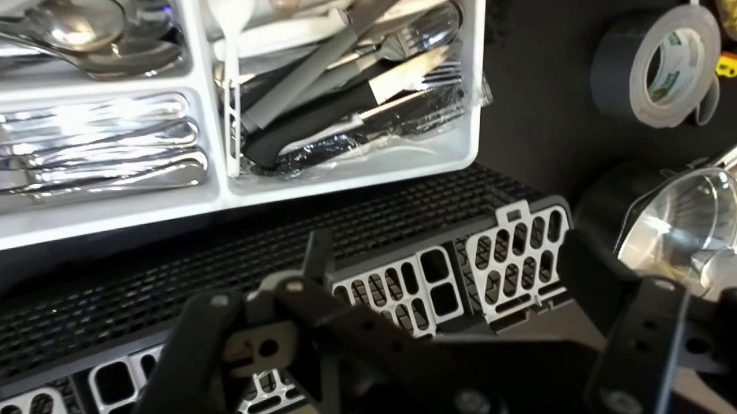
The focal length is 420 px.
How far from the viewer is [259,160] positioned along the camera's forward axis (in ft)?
1.080

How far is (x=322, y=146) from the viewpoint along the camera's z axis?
34.6 centimetres

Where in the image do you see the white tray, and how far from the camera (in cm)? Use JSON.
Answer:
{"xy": [227, 198], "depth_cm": 32.3}

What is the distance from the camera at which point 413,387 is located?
0.246 ft

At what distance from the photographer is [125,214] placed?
30.5 cm

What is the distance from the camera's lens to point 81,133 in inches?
12.10

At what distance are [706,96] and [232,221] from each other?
0.552m

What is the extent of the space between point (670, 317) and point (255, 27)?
317mm

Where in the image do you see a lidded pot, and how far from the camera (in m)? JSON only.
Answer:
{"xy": [685, 224], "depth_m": 0.508}

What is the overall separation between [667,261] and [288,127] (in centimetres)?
46.7

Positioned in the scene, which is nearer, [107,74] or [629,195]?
[107,74]

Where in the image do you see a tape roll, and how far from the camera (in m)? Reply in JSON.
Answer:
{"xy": [627, 64], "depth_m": 0.410}

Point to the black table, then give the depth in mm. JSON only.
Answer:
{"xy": [529, 126], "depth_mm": 447}

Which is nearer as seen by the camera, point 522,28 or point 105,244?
point 105,244

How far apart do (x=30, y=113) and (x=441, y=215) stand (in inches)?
11.88

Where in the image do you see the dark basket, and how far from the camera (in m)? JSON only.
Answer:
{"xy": [375, 224], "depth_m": 0.341}

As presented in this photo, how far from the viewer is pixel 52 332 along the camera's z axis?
0.286m

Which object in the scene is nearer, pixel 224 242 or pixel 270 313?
pixel 270 313

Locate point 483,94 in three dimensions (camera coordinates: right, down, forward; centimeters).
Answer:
(9.6, -9.8, 36.2)

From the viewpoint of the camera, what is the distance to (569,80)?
444 millimetres

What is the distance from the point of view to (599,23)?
0.434 meters

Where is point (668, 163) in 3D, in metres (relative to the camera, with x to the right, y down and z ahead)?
(0.376, -0.056, 0.536)
